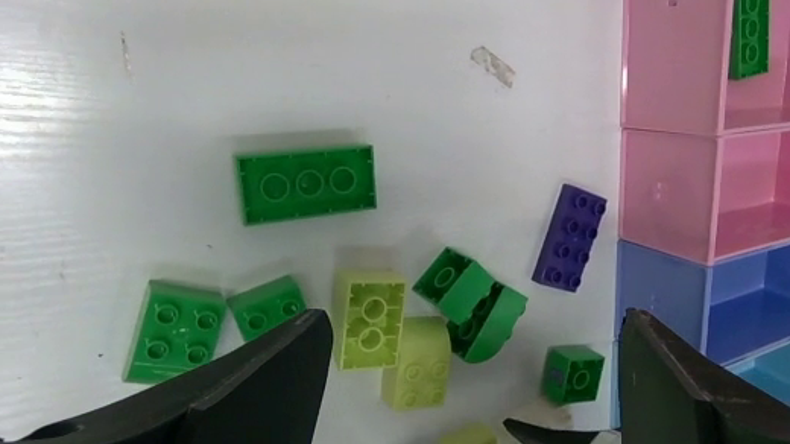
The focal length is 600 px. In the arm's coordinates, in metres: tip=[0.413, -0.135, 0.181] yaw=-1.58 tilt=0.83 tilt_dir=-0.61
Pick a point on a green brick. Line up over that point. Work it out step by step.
Green brick: at (286, 186)
Going straight down, the gripper lands at: (283, 227)
Gap right in the image ≈ 0.000 m
Gap up in the image ≈ 0.021 m
Image right, in the arm's axes = (cos(yaw), sin(yaw)) = (cos(-1.58), sin(-1.58)) = (-0.009, -1.000)
Image up, in the arm's axes = (-sin(yaw), cos(yaw)) = (1.000, -0.009)
Move = gap right × image right + gap up × image up = 0.000 × (-0.009, -1.000) + 0.021 × (1.000, -0.009) = (0.021, 0.000) m
Goal = tip + move = (0.413, -0.135) + (0.021, 0.000) = (0.434, -0.135) m
Length of the move = √(0.021² + 0.000²) = 0.021 m
Already lined up (within 0.02 m)? 0.021 ≥ 0.02, so no
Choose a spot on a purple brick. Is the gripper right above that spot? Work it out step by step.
Purple brick: at (573, 231)
Going straight down, the gripper lands at: (283, 227)
Gap right in the image ≈ 0.172 m
Gap up in the image ≈ -0.016 m
Image right, in the arm's axes = (cos(yaw), sin(yaw)) = (cos(-1.58), sin(-1.58)) = (-0.009, -1.000)
Image up, in the arm's axes = (-sin(yaw), cos(yaw)) = (1.000, -0.009)
Move = gap right × image right + gap up × image up = 0.172 × (-0.009, -1.000) + (-0.016) × (1.000, -0.009) = (-0.018, -0.172) m
Goal = tip + move = (0.413, -0.135) + (-0.018, -0.172) = (0.395, -0.307) m
Length of the move = √((-0.018)² + (-0.172)²) = 0.173 m
Lined up (within 0.02 m)? 0.173 ≥ 0.02, so no
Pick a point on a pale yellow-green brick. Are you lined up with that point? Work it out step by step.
Pale yellow-green brick: at (413, 383)
Going straight down, the gripper lands at: (283, 227)
Gap right in the image ≈ 0.060 m
Gap up in the image ≈ -0.089 m
Image right, in the arm's axes = (cos(yaw), sin(yaw)) = (cos(-1.58), sin(-1.58)) = (-0.009, -1.000)
Image up, in the arm's axes = (-sin(yaw), cos(yaw)) = (1.000, -0.009)
Move = gap right × image right + gap up × image up = 0.060 × (-0.009, -1.000) + (-0.089) × (1.000, -0.009) = (-0.090, -0.059) m
Goal = tip + move = (0.413, -0.135) + (-0.090, -0.059) = (0.323, -0.194) m
Length of the move = √((-0.090)² + (-0.059)²) = 0.108 m
Lined up (within 0.02 m)? 0.108 ≥ 0.02, so no
